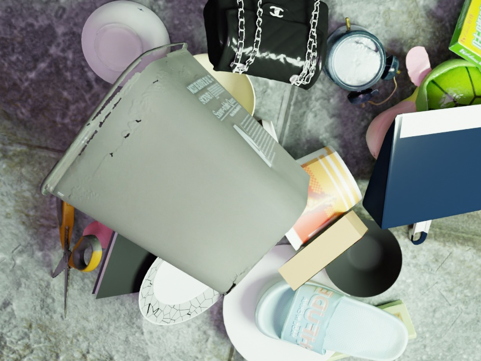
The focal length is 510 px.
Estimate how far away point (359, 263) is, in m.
0.795
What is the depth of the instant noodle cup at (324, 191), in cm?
75.1
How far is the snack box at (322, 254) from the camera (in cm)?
76.0
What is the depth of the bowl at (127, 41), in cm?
67.4
